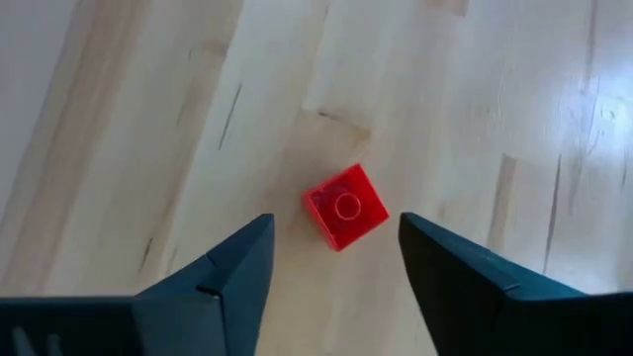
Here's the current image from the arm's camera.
(1) I want to know how far the surface at (418, 131) is from the camera. Answer in meters.
Solution: 0.190 m
(2) What's the camera's distance to the surface at (124, 17) in meters?
Solution: 0.159 m
(3) Does the camera see the surface at (40, 194) at a greater distance than the surface at (535, 275)? Write 1 for yes and 0 for no.
Solution: 1
(4) is the surface at (195, 146) closer than 0.3 m to the camera
Write 1 for yes and 0 for no.
Solution: 1
